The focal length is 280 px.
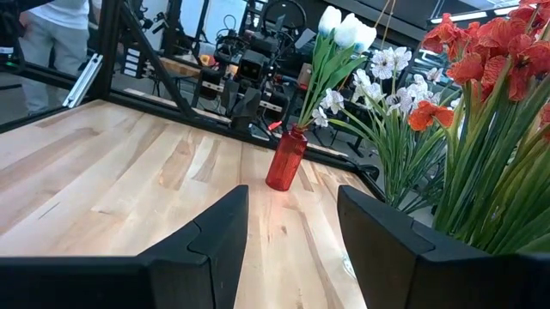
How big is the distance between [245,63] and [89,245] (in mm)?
411

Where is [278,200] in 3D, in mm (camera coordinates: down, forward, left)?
(86, 502, -7)

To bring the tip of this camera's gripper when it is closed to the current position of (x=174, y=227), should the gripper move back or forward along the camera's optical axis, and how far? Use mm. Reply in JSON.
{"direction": "forward", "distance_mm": 236}

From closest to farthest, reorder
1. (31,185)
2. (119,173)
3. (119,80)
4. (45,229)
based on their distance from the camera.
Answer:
(45,229)
(31,185)
(119,173)
(119,80)

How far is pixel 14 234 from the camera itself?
0.262m

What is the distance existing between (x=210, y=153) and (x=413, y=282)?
55.0 centimetres

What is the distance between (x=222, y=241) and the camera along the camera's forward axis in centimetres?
6.6

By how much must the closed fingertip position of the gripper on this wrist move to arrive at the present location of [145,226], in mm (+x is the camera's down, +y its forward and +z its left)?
(69, 222, 163)

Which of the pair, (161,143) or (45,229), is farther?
(161,143)

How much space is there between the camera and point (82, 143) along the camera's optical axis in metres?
0.448

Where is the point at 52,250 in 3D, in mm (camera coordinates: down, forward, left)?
(92, 261, 209)

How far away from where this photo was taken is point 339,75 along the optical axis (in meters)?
0.494

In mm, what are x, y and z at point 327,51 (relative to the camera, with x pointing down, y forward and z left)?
(-177, 485, -94)

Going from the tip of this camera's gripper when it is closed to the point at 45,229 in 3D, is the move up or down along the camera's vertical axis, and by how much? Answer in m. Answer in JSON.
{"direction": "down", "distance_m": 0.059}

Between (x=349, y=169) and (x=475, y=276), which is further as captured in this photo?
(x=349, y=169)

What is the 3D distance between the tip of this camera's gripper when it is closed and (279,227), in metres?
0.331

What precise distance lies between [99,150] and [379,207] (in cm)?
48.1

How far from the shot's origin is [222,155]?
0.595 metres

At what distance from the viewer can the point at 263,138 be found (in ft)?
2.481

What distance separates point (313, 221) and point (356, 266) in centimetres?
39.4

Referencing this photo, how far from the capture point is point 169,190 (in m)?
0.413

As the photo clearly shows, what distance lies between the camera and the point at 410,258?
0.202 ft

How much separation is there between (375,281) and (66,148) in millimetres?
484

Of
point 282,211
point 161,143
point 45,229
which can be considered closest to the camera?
point 45,229

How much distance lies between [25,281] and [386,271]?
0.072 metres

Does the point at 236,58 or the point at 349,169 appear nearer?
the point at 236,58

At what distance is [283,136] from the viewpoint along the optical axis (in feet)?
1.797
